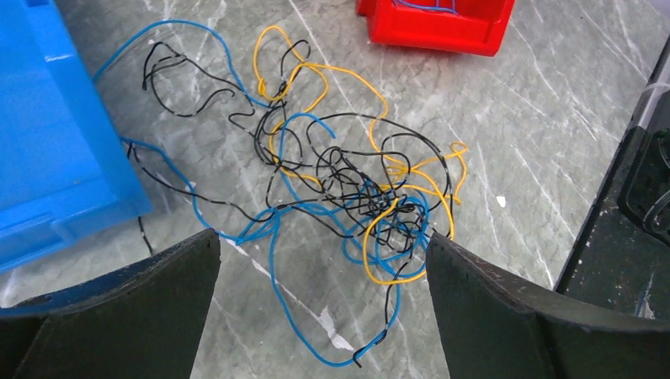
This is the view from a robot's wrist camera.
<question>I need to know which is nearer the camera, the spot at 233,55 or the spot at 481,109.
[A] the spot at 481,109 [B] the spot at 233,55</question>
<answer>[B] the spot at 233,55</answer>
<question>Give the 3D distance separating the spot at 233,55 and the spot at 502,62.
[A] 441 mm [B] 262 mm</question>
<answer>[B] 262 mm</answer>
<question>Is the spot at 444,365 farther from the camera than the spot at 351,40, or is it the other way around?
[A] the spot at 444,365 [B] the spot at 351,40</question>
<answer>[B] the spot at 351,40</answer>
<question>camera to the spot at 331,113 longer than camera to the spot at 502,62?
[A] No [B] Yes</question>
<answer>[A] No</answer>
<question>What's the spatial distance between the spot at 628,214 and the spot at 444,365?
[A] 435 mm [B] 234 mm [C] 126 mm</question>
<answer>[B] 234 mm</answer>
<question>Along the viewing direction, how far away is the spot at 628,214?
[A] 216 mm [B] 495 mm [C] 327 mm</question>
<answer>[C] 327 mm</answer>
